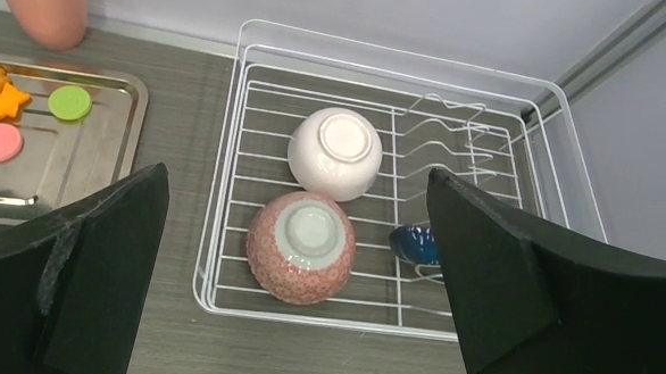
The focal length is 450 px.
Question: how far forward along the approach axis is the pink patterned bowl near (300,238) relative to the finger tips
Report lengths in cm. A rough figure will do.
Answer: 11 centimeters

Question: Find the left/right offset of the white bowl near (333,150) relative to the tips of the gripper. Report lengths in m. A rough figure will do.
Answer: 0.03 meters right

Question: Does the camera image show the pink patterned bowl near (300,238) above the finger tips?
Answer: no

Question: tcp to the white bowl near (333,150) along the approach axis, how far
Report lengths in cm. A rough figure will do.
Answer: 20 centimeters

